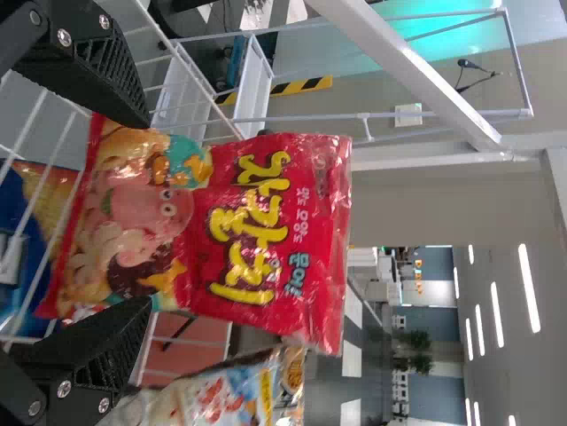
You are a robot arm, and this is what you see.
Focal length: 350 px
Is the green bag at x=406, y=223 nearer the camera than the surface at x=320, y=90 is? I don't see any green bag in this image.
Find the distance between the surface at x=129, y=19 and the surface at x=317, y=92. The distance is about 1.0 meters.
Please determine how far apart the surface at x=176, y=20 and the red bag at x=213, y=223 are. Roughly 2.0 meters in a straight line.
